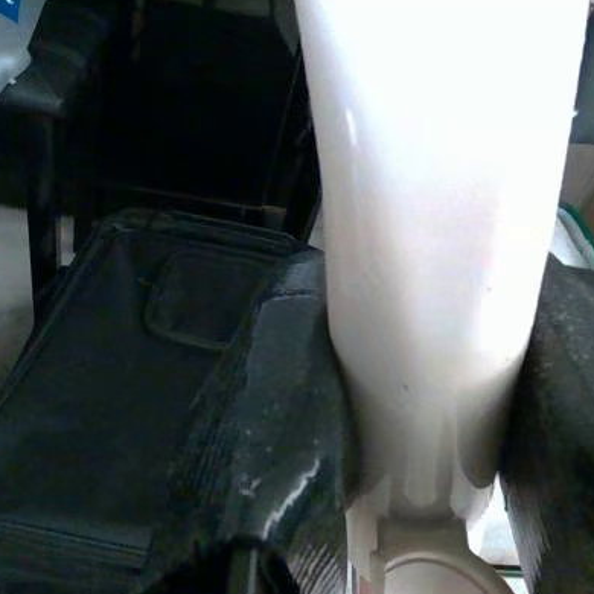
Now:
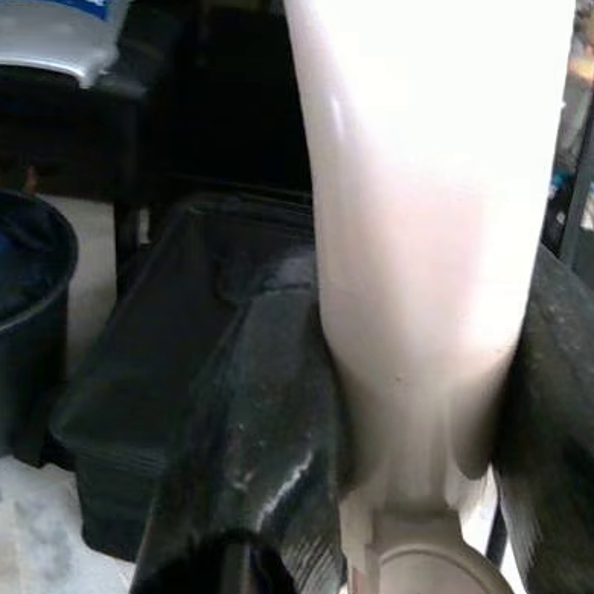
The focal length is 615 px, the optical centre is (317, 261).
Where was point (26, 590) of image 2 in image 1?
out of view
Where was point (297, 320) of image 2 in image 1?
on the gripper
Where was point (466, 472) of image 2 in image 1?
on the gripper
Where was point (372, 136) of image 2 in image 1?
moved
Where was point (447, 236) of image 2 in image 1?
moved
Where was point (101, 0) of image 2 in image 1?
out of view
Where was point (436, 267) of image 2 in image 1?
moved
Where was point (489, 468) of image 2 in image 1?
on the gripper
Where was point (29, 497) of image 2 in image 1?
out of view
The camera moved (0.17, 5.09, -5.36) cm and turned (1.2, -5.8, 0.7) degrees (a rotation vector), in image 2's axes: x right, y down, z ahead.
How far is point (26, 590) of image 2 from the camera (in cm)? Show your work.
Same point in image 1: out of view, so can't triangulate
Depth by eye ≈ 69.7 cm
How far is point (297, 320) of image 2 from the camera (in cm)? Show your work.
Same point in image 1: it moves with the camera, so can't triangulate
Depth by eye ≈ 6.5 cm
